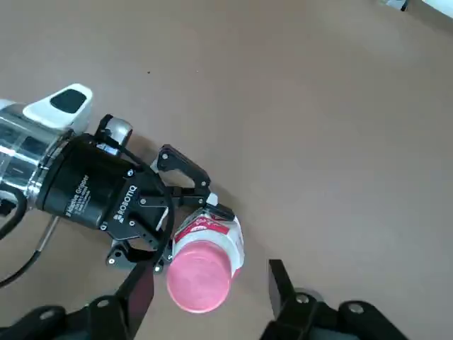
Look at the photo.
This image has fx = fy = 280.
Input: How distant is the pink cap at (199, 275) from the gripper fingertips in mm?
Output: 15 mm
